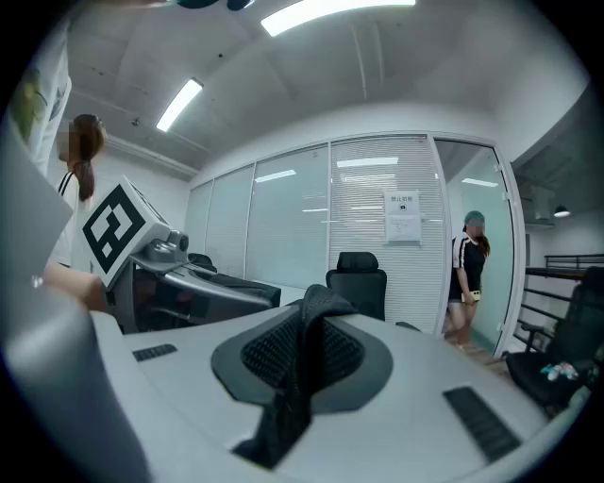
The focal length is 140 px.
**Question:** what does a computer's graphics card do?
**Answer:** it handles the work of drawing images and video for the screen.

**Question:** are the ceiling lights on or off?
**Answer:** they're on

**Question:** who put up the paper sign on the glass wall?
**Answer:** can't tell from the photo

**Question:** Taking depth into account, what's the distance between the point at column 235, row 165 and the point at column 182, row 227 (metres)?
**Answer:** 2.2m.

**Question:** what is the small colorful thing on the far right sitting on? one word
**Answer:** chair

